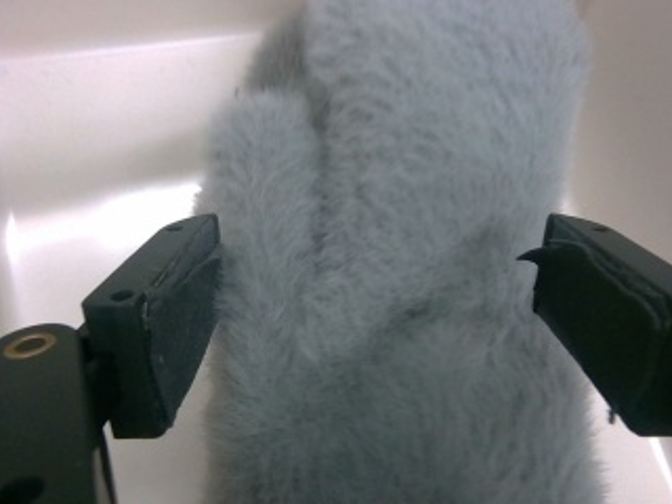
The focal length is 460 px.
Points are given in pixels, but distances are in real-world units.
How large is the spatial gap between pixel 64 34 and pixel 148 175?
0.182 ft

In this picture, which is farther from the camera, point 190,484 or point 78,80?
point 78,80

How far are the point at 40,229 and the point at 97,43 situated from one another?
0.07 metres

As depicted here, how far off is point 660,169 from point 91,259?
219 mm

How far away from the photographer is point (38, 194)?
15.1 centimetres

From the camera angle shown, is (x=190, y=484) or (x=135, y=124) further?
(x=135, y=124)

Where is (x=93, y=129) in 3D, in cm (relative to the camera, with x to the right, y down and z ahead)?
(-8.4, -4.2, 15.9)

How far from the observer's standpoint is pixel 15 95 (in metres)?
0.16

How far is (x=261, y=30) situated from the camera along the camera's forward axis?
0.584 feet

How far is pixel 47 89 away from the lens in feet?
0.52

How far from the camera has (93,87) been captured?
0.16 meters

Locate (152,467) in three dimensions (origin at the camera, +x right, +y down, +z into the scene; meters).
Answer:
(-0.055, 0.065, 0.138)

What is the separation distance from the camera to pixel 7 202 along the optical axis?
148 mm

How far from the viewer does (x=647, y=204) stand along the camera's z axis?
18.8cm

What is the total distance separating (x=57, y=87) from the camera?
0.16 meters

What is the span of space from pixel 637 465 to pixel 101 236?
8.27 inches
